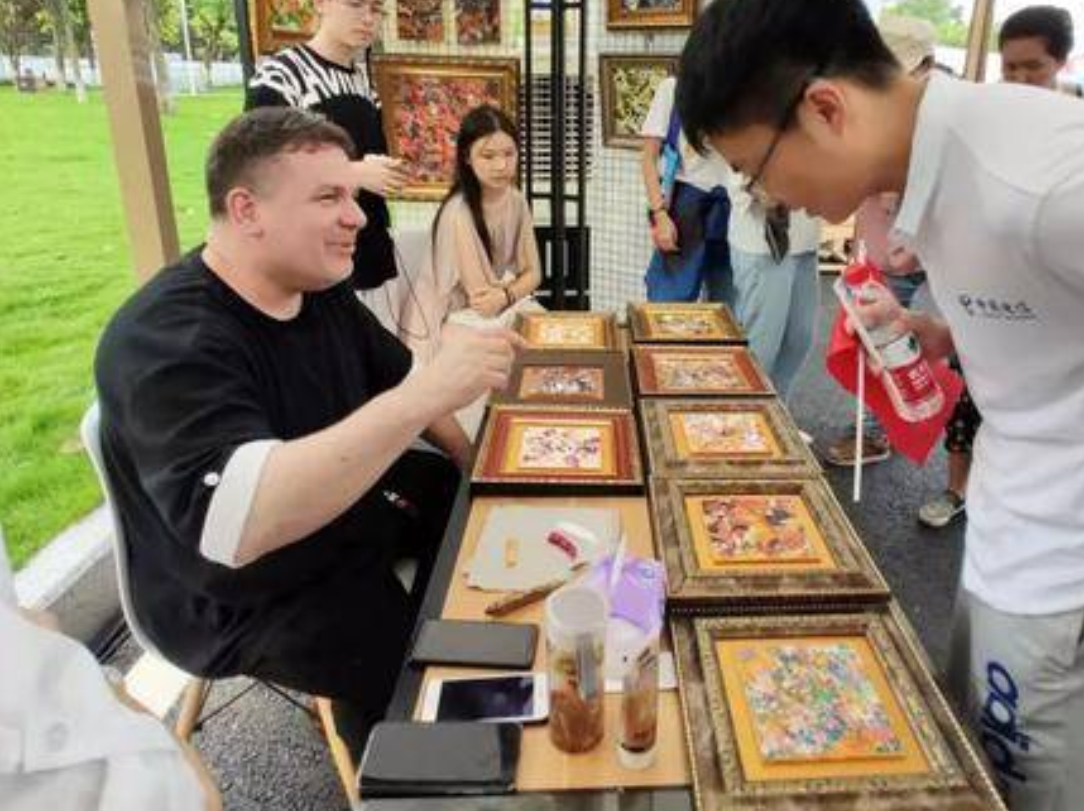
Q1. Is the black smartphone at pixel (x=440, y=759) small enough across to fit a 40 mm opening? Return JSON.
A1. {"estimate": false}

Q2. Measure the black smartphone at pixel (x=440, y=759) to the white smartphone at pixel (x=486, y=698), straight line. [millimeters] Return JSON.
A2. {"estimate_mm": 96}

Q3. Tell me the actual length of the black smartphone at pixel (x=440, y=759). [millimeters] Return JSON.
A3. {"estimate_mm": 160}

